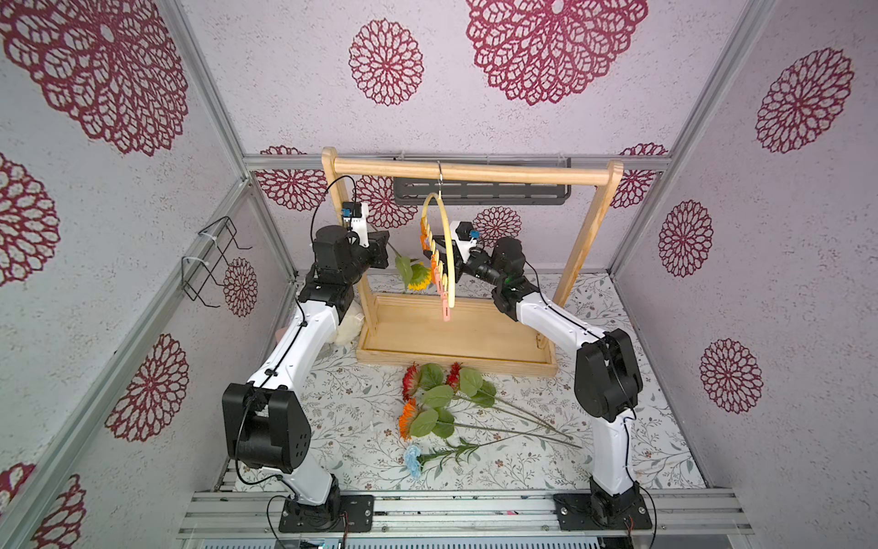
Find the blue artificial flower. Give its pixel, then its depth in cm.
(413, 459), 78.7 cm
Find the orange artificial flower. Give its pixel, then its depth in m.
(414, 421), 0.821 m
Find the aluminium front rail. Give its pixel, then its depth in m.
(677, 512), 0.775 m
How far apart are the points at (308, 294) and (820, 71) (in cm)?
98.7
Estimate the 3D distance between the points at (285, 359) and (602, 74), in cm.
92.7
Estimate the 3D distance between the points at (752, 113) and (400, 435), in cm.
107.1
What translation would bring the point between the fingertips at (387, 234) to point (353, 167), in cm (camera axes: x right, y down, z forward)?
-3.8, -9.0, -16.9
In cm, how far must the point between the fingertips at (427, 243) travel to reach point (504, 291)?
21.7
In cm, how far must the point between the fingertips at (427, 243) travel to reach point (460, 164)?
22.0
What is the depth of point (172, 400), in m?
0.726
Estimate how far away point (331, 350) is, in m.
1.030
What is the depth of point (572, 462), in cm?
83.1
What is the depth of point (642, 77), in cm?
80.8
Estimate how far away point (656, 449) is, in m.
0.846
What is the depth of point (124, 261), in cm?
60.7
